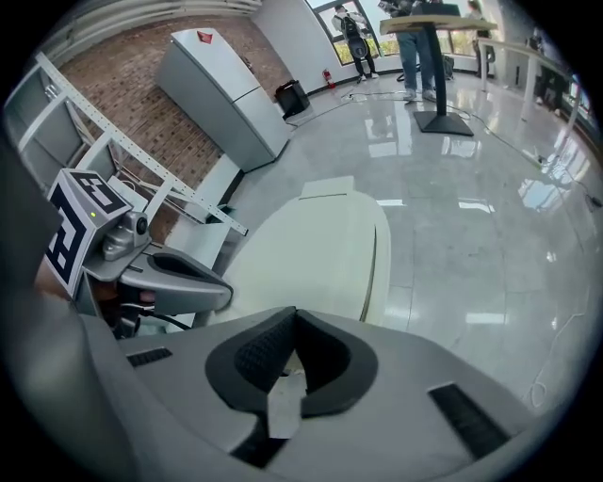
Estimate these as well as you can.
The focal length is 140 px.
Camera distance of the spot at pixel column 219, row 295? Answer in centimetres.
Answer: The camera is 12.5 cm from the spot at pixel column 219, row 295.
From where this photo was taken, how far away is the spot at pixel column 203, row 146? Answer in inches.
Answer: Roughly 46.8 in from the viewpoint.
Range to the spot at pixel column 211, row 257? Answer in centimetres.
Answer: Close to 81.4 cm.
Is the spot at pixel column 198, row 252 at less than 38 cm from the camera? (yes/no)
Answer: No
